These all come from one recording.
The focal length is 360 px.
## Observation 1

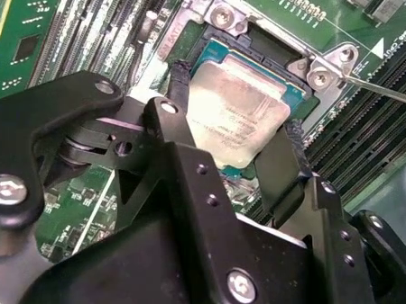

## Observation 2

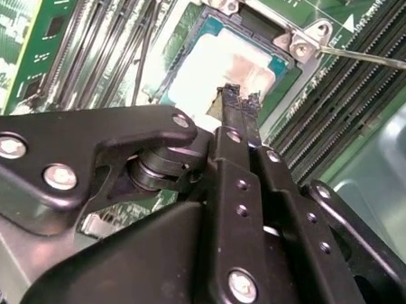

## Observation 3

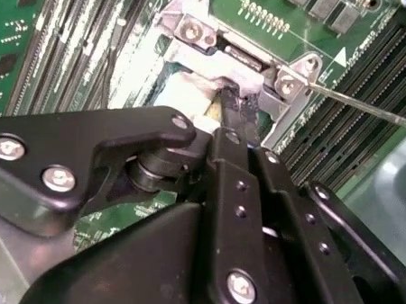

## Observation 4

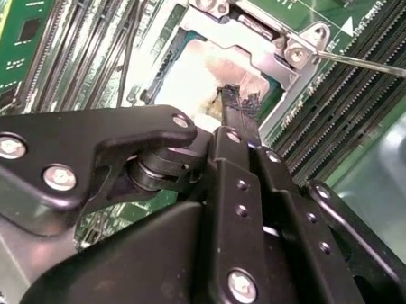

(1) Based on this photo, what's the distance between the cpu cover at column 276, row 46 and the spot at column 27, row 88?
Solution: 4.5 in
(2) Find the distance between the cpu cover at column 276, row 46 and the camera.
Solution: 6.2 in
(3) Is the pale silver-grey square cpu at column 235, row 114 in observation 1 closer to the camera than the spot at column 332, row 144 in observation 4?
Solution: yes
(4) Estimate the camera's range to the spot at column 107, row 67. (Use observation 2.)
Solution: 6.9 in
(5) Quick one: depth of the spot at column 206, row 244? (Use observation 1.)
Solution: 2.6 in
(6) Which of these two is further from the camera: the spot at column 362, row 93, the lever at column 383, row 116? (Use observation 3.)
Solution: the spot at column 362, row 93
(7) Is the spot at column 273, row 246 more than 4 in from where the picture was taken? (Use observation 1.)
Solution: no
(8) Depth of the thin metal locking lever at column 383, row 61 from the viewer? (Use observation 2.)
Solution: 5.1 in
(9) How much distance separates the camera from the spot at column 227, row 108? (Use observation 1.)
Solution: 5.7 in
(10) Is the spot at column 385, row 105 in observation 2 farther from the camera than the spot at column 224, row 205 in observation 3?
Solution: yes
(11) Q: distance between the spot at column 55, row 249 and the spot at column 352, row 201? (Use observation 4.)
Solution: 6.3 in
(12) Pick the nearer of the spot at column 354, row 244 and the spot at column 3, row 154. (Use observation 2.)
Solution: the spot at column 3, row 154
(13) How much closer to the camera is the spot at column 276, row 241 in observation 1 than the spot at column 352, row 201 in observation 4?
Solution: 3.9 in
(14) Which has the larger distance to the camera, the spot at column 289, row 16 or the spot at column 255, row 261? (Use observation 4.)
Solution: the spot at column 289, row 16
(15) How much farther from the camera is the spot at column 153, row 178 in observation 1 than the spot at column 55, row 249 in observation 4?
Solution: 0.9 in
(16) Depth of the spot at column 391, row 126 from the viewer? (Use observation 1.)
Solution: 6.2 in
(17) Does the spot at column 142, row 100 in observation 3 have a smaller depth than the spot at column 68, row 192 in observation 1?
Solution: yes
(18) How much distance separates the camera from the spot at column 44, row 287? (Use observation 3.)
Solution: 2.2 in
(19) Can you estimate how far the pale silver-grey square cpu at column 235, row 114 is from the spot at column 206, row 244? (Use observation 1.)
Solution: 3.4 in
